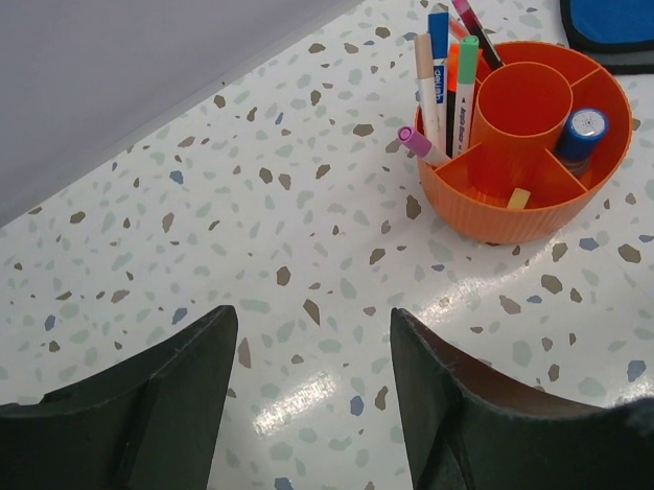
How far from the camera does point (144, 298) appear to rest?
41.2cm

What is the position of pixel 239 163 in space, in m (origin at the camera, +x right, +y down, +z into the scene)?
(-0.094, -0.088, 0.443)

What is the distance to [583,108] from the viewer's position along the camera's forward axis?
0.32m

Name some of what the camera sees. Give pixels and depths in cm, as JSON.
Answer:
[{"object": "blue-capped marker", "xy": [579, 134], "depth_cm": 28.6}, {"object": "beige eraser", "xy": [518, 199], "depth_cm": 32.3}]

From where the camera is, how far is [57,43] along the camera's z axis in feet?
1.29

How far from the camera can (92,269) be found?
434mm

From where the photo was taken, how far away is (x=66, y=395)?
7.3 centimetres

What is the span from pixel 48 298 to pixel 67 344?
0.06m

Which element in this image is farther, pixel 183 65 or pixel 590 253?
pixel 183 65

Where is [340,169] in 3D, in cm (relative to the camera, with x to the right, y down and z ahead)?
(1.3, -7.7, 41.8)

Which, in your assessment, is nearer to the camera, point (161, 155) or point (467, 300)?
point (467, 300)

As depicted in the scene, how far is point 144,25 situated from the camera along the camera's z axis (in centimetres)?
42.0

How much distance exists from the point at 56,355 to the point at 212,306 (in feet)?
0.56

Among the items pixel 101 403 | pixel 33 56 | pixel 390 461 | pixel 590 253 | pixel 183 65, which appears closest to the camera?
pixel 101 403

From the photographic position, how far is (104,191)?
463 millimetres

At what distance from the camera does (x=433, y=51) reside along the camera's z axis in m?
0.30

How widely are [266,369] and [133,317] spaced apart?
151 millimetres

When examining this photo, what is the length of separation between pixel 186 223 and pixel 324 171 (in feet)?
0.51
